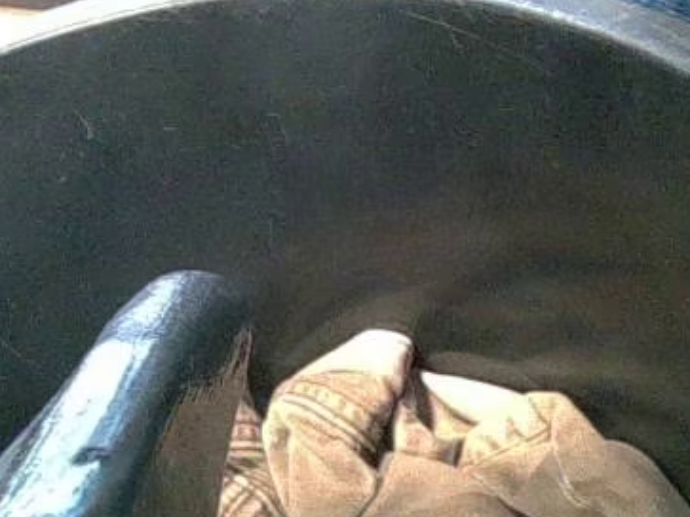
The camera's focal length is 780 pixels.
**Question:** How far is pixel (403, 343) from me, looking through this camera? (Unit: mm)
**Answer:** Roughly 260 mm

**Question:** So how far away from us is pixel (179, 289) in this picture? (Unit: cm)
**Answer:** Roughly 9.2 cm

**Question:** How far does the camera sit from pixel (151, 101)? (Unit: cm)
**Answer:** Roughly 18.5 cm

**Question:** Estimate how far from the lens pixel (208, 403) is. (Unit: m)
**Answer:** Roughly 0.084 m

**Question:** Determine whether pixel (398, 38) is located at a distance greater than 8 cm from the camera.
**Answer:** Yes

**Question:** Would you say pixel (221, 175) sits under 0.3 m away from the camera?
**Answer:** Yes

